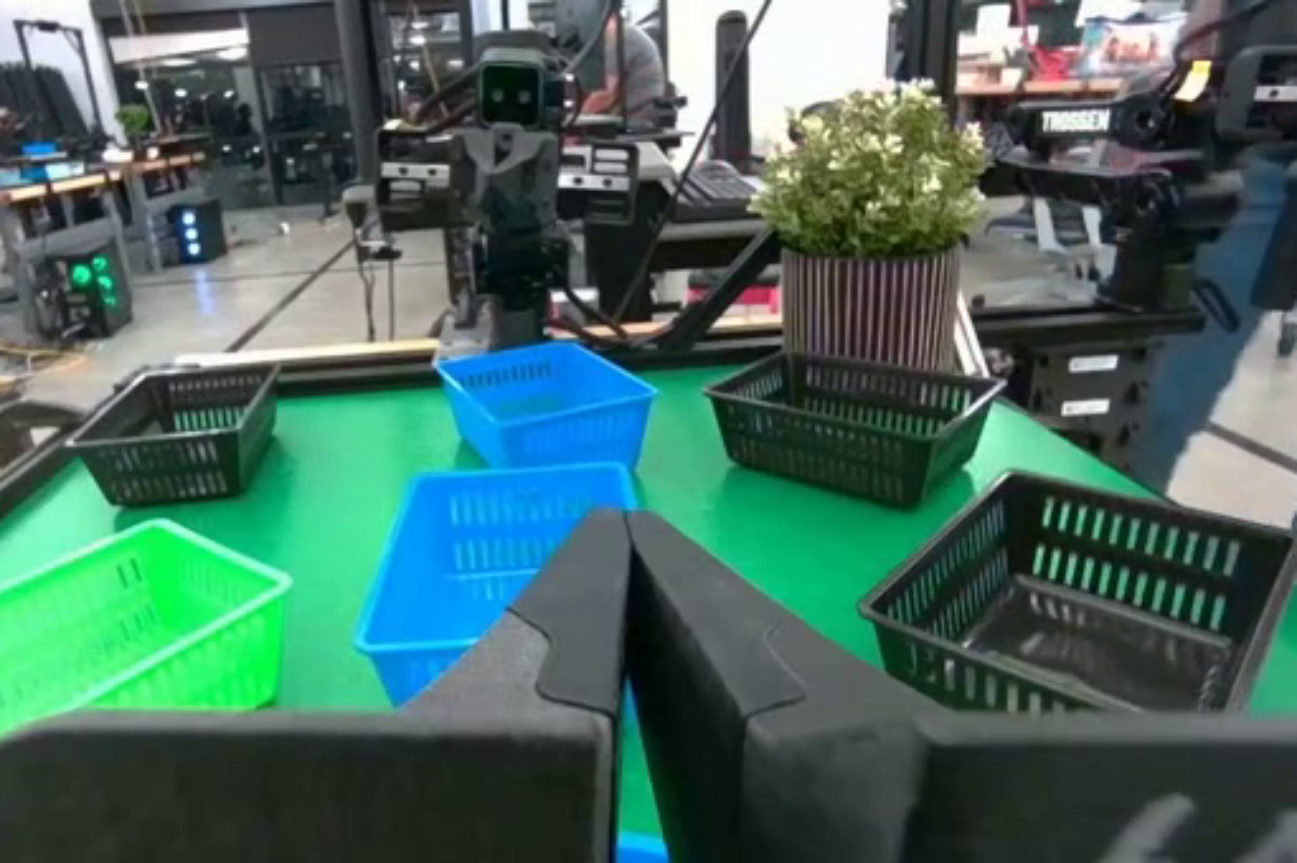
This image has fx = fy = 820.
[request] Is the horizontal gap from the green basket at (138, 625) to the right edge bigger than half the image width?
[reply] yes
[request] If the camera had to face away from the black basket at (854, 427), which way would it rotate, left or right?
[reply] left
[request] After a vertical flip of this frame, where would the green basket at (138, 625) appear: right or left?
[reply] left
